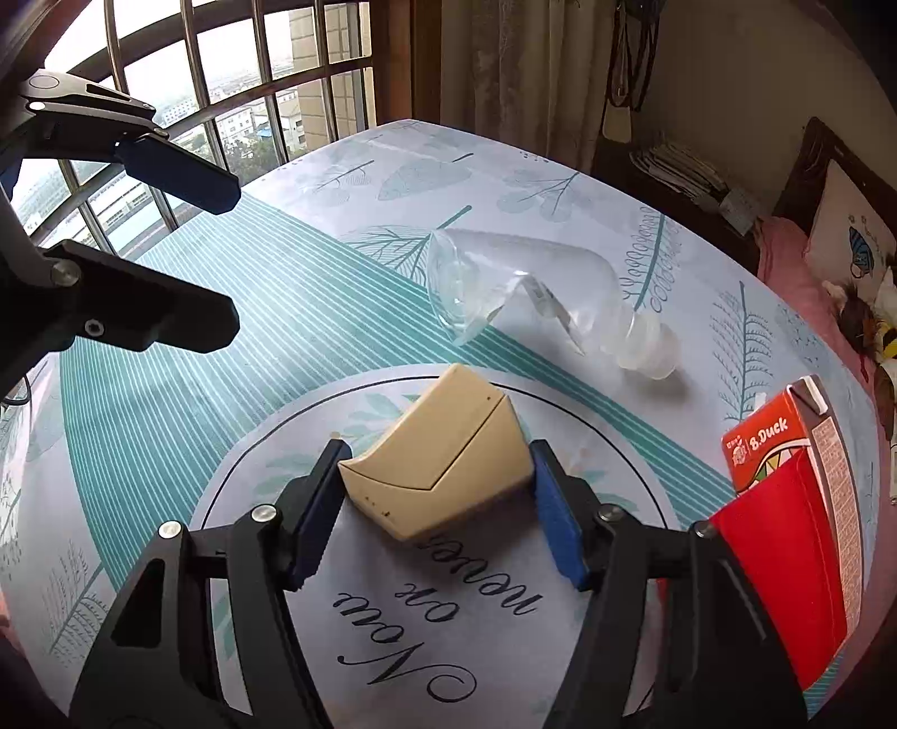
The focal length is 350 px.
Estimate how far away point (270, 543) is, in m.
0.06
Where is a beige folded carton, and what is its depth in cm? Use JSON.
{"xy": [443, 455], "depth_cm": 10.0}
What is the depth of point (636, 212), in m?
0.22
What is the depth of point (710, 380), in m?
0.13
